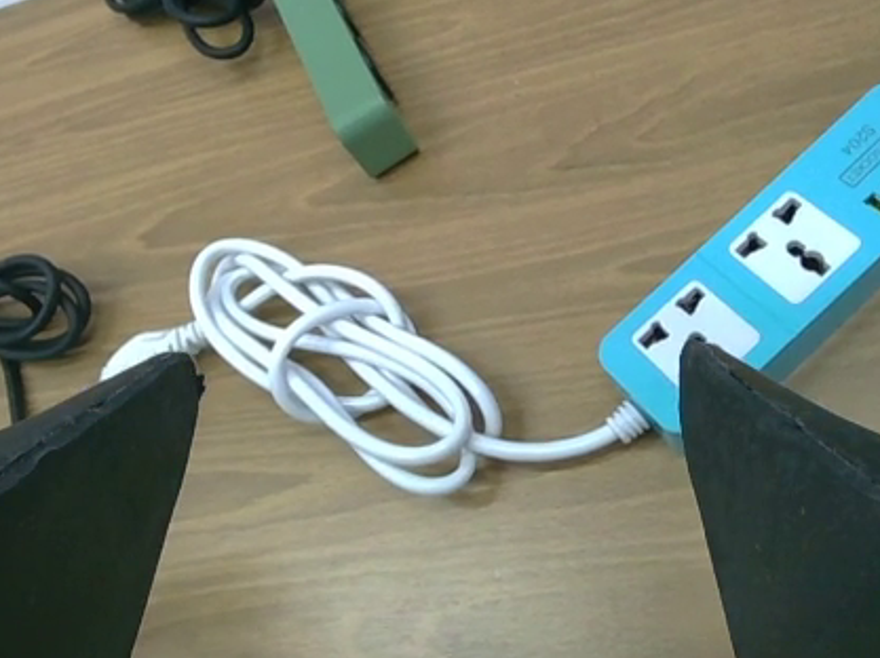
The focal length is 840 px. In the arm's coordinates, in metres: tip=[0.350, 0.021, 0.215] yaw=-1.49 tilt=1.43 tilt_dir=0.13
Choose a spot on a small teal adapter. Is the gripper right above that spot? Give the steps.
Small teal adapter: pixel (855, 205)
Going straight down, the gripper lands at: (643, 565)
Gap right in the picture ≈ 0.097 m
Gap up in the picture ≈ 0.110 m
Picture right, in the arm's axes = (cos(yaw), sin(yaw)) = (cos(-1.49), sin(-1.49)) = (0.081, -0.997)
Picture up, in the arm's axes = (-sin(yaw), cos(yaw)) = (0.997, 0.081)
Move = gap right × picture right + gap up × picture up = 0.097 × (0.081, -0.997) + 0.110 × (0.997, 0.081) = (0.118, -0.088) m
Target = tip + move = (0.350, 0.021) + (0.118, -0.088) = (0.468, -0.067) m
Distance to move = √(0.118² + (-0.088)²) = 0.147 m
Lined up (within 0.02 m)? 0.147 ≥ 0.02, so no
